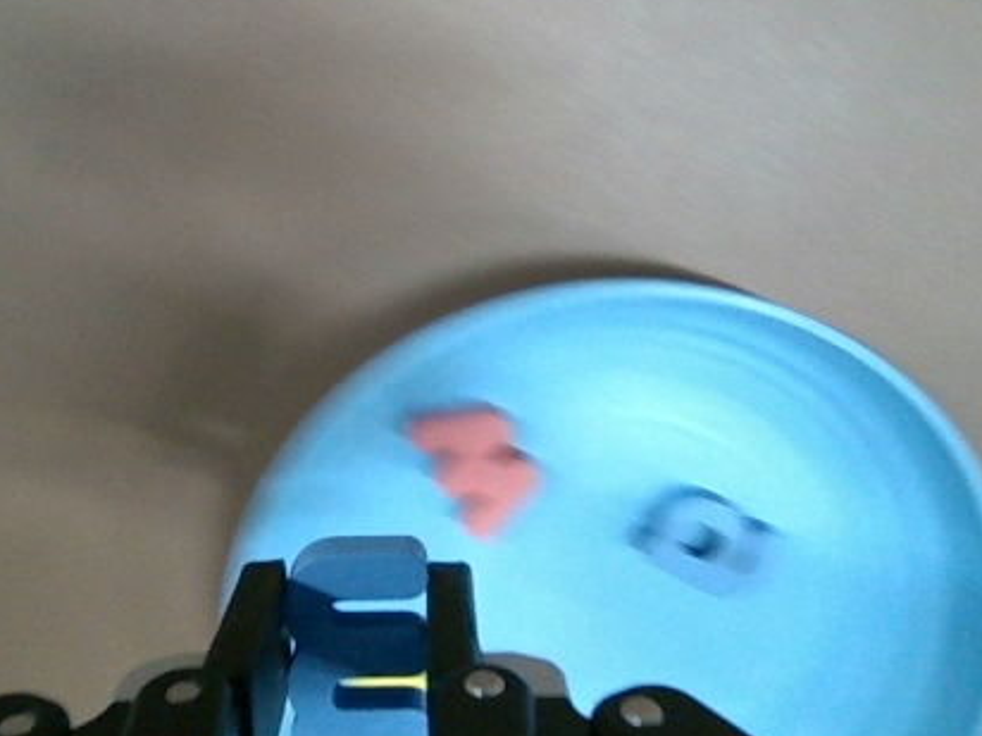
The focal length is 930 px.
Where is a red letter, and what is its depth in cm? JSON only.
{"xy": [470, 463], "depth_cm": 23.5}
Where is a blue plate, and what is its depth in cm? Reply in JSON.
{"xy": [840, 415], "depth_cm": 23.0}
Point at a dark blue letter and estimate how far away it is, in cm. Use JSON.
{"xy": [704, 537], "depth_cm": 24.3}
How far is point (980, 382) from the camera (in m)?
0.238
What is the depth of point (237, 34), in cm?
22.1
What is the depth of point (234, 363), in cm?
24.0
